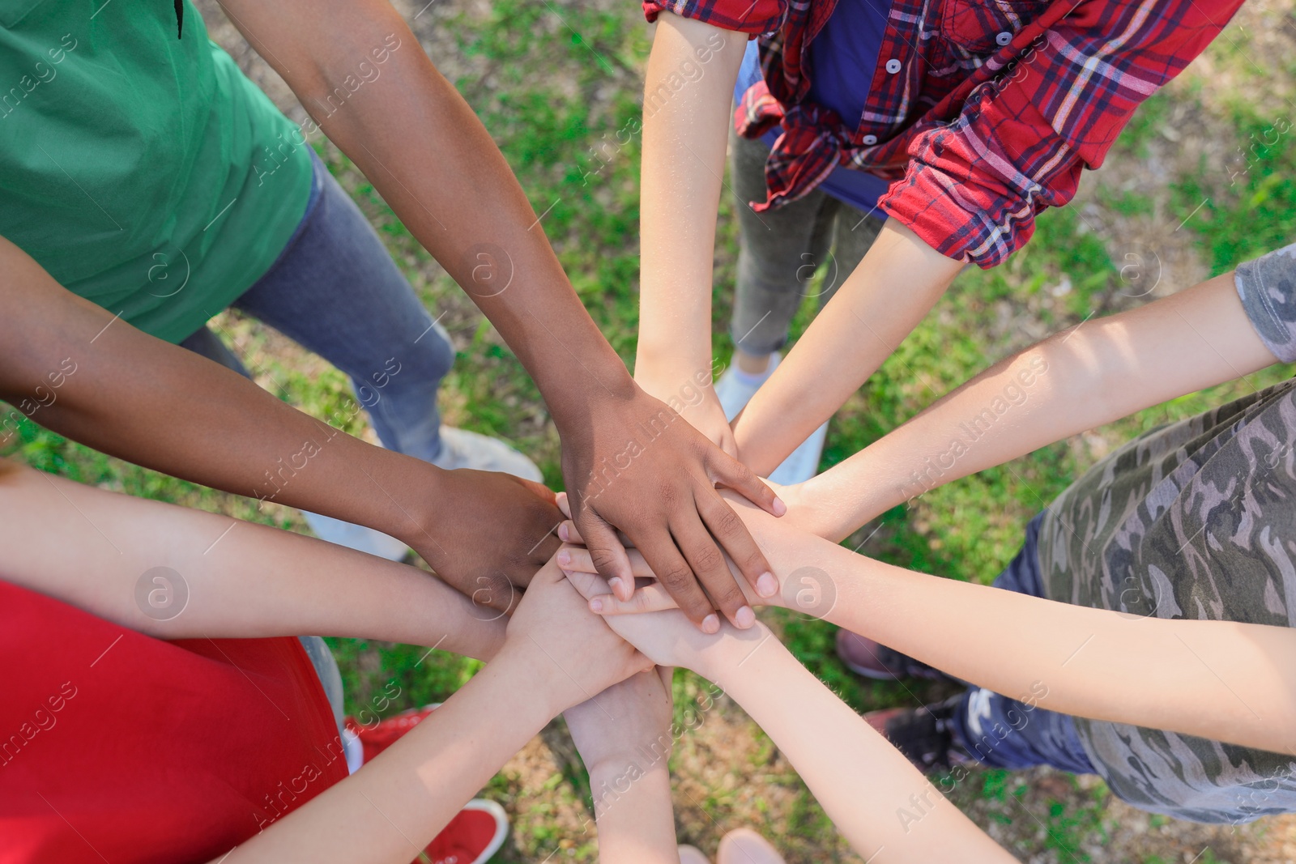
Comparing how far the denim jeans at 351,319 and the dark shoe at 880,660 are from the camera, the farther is the dark shoe.
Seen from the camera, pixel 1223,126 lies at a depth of 1.46 m.
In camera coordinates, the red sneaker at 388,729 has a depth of 1.20 m.
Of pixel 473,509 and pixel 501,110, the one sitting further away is pixel 501,110.
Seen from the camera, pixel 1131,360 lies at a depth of 0.76 m.
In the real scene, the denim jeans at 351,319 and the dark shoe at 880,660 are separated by 0.80 m, point to point.
